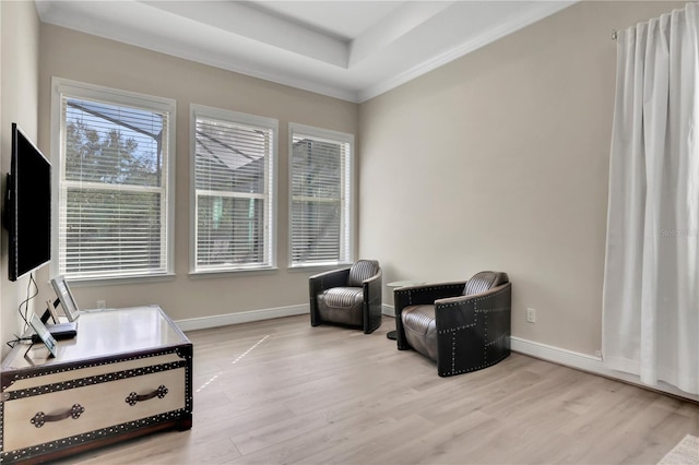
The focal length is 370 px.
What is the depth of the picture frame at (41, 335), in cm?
195.3
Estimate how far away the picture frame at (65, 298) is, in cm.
259.1
